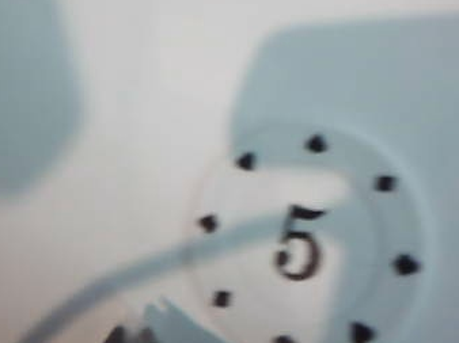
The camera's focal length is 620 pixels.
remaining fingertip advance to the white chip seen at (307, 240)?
13 mm
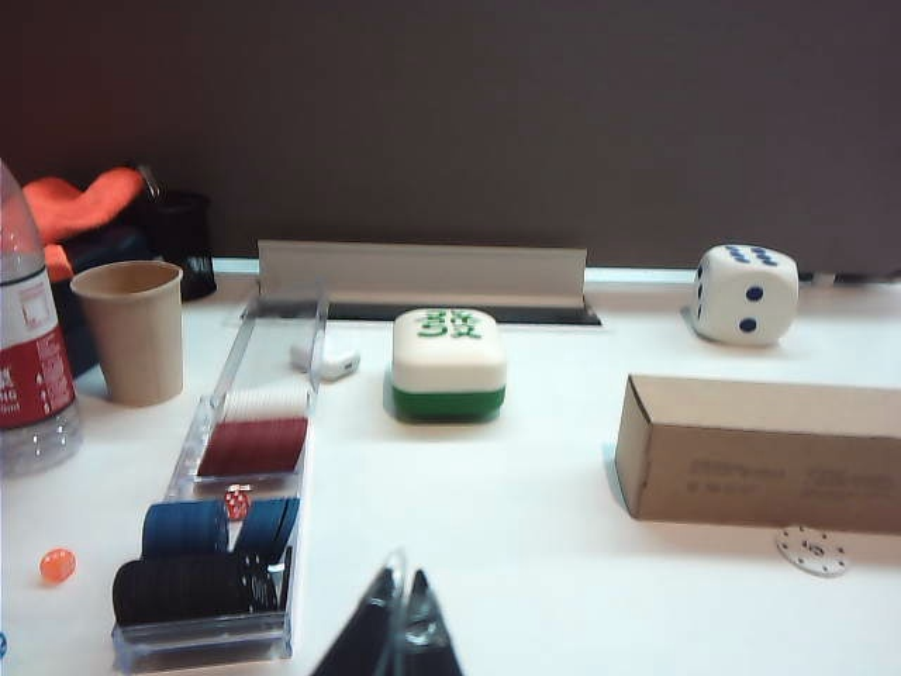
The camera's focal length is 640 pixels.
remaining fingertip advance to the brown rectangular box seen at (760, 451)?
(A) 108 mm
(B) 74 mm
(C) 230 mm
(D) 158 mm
C
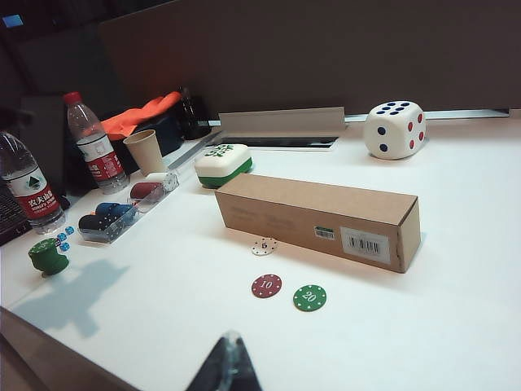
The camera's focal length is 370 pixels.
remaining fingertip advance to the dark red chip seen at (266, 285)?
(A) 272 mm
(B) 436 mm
A
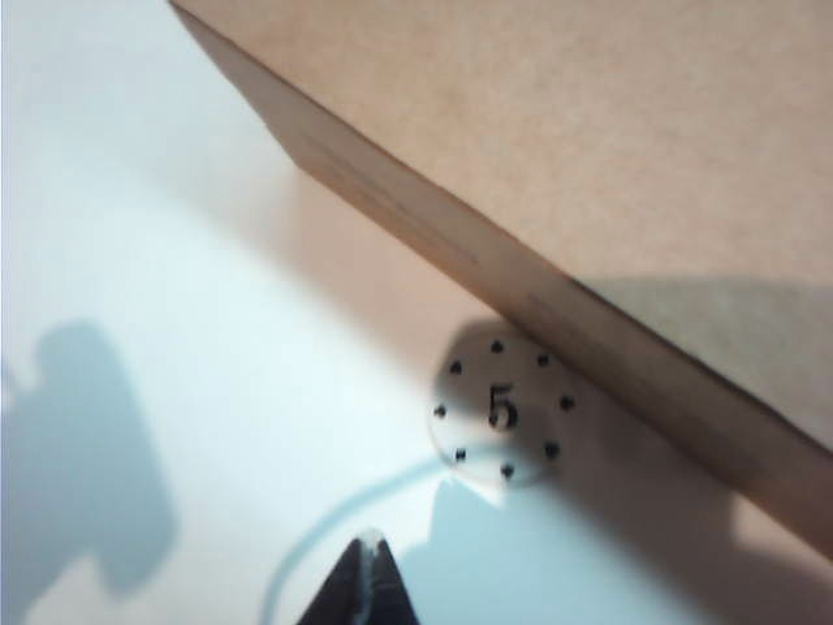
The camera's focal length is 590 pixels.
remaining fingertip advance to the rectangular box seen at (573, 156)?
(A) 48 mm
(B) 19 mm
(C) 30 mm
C
